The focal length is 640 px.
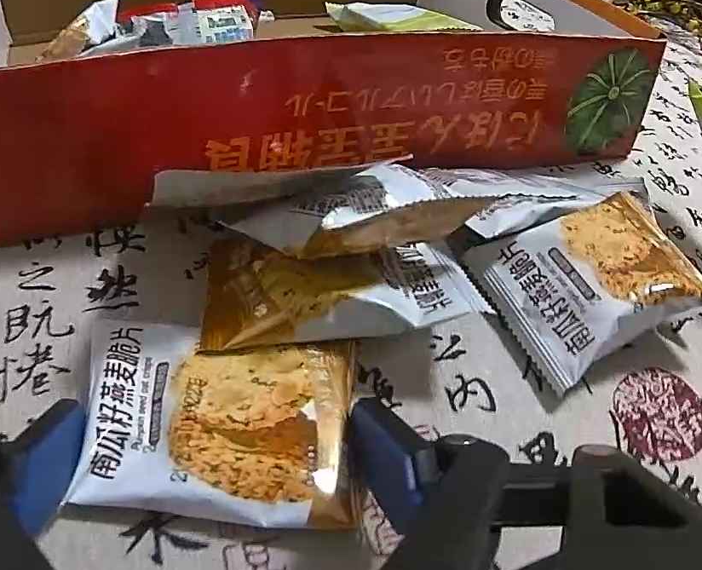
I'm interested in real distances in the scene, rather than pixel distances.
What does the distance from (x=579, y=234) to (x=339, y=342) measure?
0.094 m

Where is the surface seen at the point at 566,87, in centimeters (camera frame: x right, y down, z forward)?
(10.0, -8.6, 26.7)

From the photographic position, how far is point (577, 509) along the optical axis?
0.083 meters

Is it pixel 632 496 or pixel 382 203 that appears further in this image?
pixel 382 203

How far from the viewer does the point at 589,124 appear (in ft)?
0.958

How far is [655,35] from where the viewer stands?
0.284 metres

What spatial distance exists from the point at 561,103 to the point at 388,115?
3.62 inches

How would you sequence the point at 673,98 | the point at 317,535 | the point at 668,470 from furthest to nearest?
the point at 673,98
the point at 668,470
the point at 317,535

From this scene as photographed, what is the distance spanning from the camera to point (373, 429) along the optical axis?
0.129m

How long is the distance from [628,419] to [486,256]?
0.074m

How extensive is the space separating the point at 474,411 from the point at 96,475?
0.106 metres

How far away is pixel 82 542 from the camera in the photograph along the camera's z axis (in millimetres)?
133

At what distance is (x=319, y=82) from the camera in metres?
0.213

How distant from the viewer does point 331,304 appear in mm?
173

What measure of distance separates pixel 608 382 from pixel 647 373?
19mm

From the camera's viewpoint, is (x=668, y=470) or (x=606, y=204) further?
(x=606, y=204)

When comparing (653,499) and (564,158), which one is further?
(564,158)

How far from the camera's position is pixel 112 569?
13.0 centimetres

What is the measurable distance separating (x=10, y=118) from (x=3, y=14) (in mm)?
227

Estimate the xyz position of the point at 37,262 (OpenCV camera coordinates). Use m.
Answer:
(-0.109, -0.007, 0.203)

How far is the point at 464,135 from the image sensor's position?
0.261m

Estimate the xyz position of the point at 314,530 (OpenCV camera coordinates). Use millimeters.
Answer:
(-7, 59, 147)

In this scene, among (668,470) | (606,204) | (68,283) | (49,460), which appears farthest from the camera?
(606,204)
